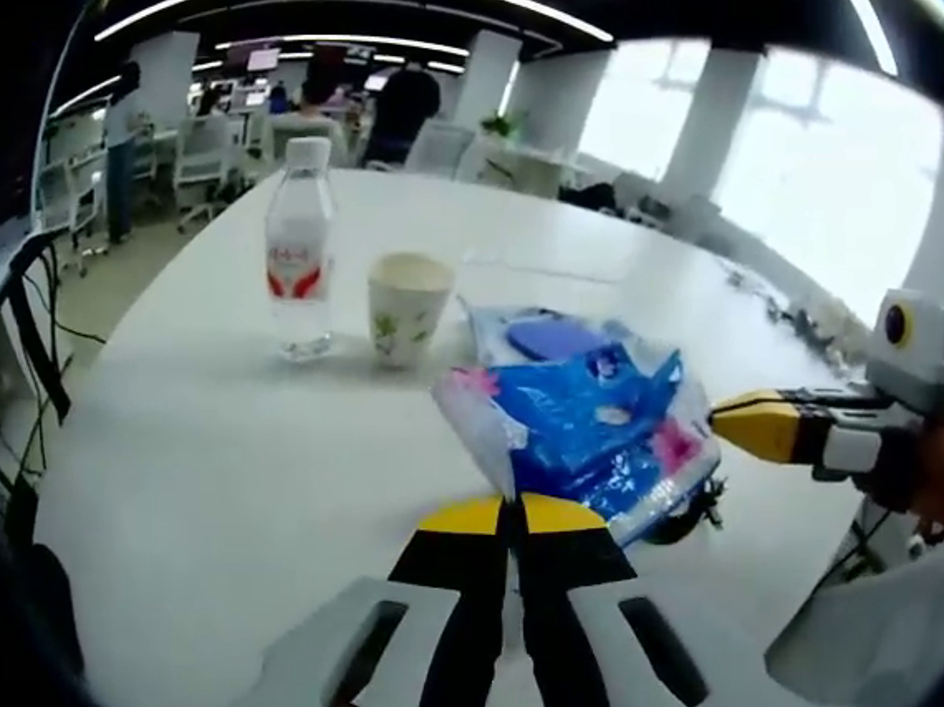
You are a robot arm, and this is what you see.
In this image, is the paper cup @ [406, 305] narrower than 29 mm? no
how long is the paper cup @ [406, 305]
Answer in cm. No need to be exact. 10 cm
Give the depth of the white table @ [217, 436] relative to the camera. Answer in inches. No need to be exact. 7 in
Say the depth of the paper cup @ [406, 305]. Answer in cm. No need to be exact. 25 cm
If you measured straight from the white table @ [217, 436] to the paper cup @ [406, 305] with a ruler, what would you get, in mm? 176 mm
